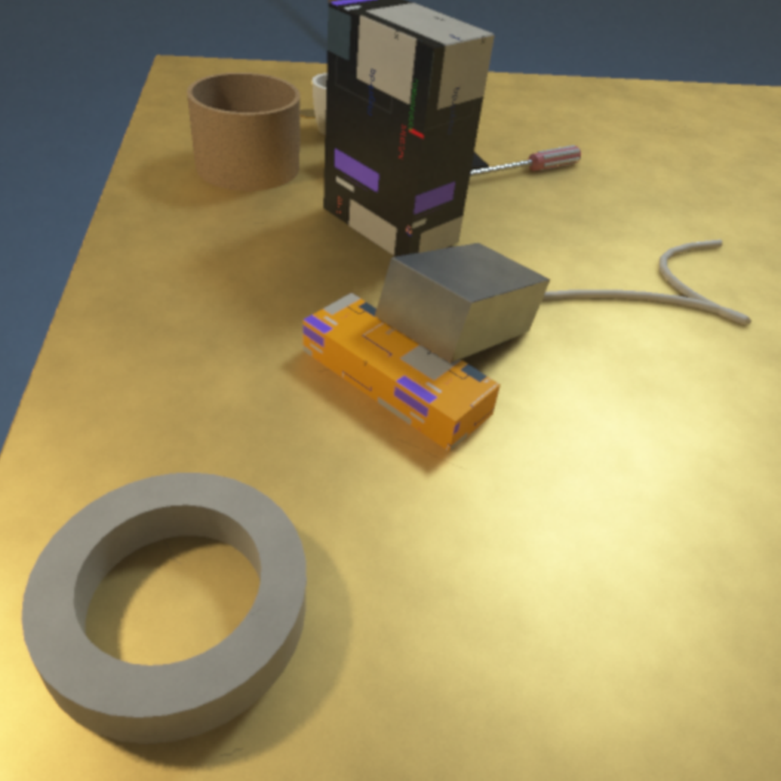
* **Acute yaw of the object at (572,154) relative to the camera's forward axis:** 56°
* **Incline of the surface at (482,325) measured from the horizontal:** 90°
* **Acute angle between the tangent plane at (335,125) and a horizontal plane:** 90°
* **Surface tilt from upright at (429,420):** 0°
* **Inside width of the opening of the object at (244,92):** 0.085 metres
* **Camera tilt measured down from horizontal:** 43°
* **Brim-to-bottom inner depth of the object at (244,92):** 0.058 metres
